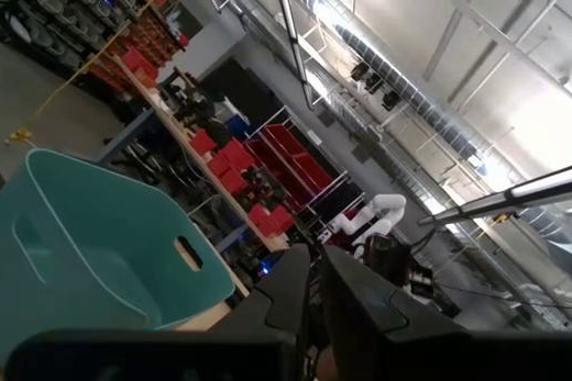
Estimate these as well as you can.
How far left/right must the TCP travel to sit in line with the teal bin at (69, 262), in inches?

Looks like 6.7 inches left.

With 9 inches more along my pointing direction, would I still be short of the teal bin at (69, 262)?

no

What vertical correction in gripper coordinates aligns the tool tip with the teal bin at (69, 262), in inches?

Go 3.0 inches down.

